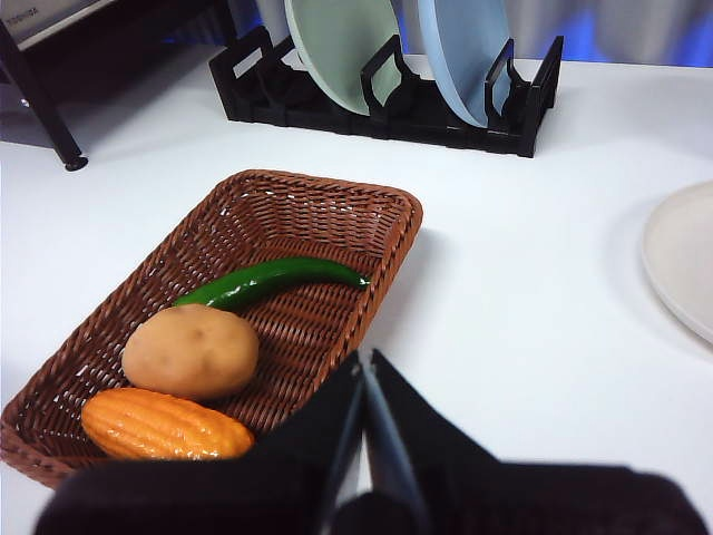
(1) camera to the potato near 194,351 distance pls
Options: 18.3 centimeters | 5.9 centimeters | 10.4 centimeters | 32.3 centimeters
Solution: 32.3 centimeters
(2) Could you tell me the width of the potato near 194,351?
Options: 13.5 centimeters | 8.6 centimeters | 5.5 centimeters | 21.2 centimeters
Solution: 8.6 centimeters
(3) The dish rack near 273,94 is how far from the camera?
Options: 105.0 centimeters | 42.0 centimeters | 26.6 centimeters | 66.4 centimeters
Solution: 66.4 centimeters
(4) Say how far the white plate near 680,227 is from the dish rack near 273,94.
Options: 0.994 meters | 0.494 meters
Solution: 0.494 meters
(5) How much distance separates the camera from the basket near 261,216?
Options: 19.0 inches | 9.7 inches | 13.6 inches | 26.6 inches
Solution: 19.0 inches
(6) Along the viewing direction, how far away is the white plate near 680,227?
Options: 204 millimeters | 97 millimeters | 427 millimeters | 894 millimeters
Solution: 427 millimeters
